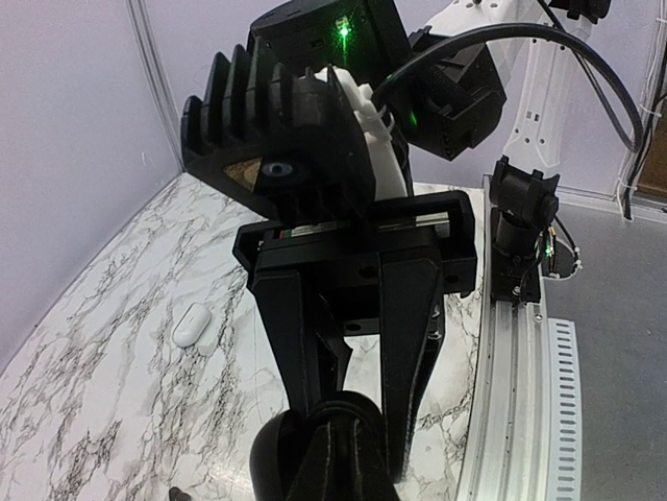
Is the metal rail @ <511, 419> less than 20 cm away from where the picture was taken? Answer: No.
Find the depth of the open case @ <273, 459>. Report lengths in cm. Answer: Approximately 8.6 cm.
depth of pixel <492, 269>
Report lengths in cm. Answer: Approximately 45.1 cm.
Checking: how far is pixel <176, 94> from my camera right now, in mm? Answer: Approximately 724 mm.
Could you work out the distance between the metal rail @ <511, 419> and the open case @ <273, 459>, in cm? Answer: Approximately 31.7 cm.
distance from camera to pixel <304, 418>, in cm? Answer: Approximately 10.9 cm.
